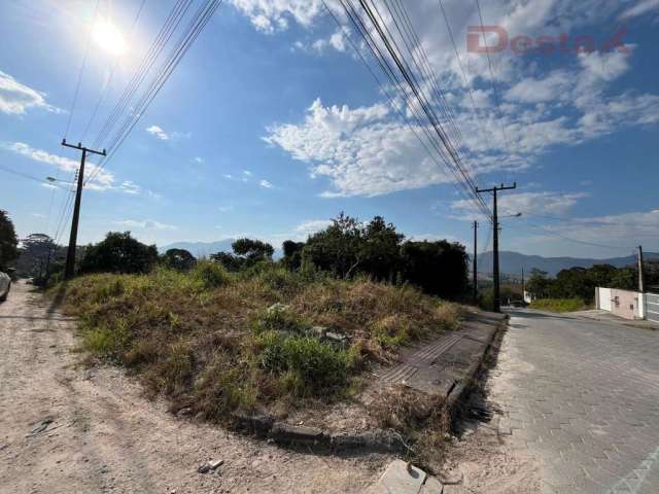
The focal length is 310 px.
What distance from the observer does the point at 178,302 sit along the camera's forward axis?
7.07 m

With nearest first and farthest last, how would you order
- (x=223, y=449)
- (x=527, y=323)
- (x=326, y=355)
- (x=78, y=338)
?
(x=223, y=449) < (x=326, y=355) < (x=78, y=338) < (x=527, y=323)

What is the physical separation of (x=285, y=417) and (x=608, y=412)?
3747 mm

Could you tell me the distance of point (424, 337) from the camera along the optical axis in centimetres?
697

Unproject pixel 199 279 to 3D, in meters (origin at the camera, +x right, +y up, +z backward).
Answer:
(-3.92, -0.98, -9.31)

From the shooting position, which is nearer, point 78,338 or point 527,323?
point 78,338

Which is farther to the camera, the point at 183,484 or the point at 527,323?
the point at 527,323

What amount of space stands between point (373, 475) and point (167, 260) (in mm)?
11902

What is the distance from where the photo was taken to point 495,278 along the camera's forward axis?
2084cm

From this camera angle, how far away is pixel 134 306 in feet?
22.4

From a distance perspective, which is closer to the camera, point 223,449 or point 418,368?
point 223,449

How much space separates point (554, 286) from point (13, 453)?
55997 millimetres

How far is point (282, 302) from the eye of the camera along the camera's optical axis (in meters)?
7.49

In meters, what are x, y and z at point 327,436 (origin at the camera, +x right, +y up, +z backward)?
(-0.01, -1.64, -2.68)

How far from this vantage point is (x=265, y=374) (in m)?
3.74

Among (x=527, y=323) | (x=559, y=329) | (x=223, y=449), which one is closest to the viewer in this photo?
(x=223, y=449)

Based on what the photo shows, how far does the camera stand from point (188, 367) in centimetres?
398

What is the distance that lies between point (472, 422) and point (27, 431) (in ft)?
13.9

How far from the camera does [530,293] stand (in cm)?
6525

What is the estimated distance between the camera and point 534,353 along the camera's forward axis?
670 centimetres

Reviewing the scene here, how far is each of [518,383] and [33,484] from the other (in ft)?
18.1

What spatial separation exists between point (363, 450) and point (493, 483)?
3.23 ft

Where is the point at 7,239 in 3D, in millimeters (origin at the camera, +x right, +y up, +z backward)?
(-33050, 793, -31812)
